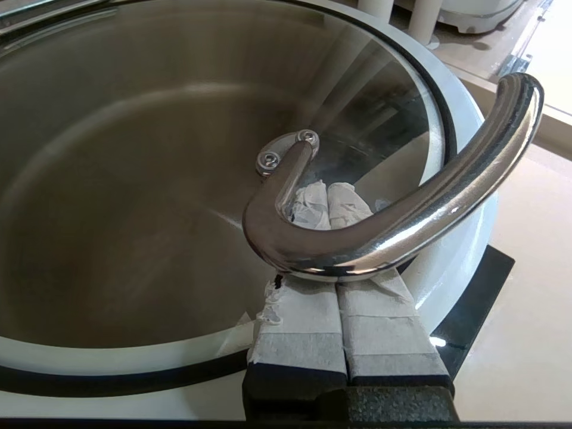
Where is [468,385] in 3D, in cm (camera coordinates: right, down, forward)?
(12.6, 11.8, 25.9)

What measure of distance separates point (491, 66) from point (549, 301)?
322 millimetres

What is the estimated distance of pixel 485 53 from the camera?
517 mm

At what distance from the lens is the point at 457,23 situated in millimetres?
537

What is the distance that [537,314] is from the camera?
0.290m

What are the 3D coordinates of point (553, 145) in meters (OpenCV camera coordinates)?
(0.290, -0.075, 0.408)

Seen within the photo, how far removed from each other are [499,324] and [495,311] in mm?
10

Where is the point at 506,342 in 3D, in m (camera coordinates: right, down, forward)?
(0.163, 0.095, 0.277)

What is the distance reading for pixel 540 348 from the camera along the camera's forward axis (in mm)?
274

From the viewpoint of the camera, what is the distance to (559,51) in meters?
0.533

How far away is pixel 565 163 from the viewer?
1.283 ft

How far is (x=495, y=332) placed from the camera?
28.1 centimetres

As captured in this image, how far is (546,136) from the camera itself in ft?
1.348

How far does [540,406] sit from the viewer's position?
0.250 meters

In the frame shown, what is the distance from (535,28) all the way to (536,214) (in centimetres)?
24.2
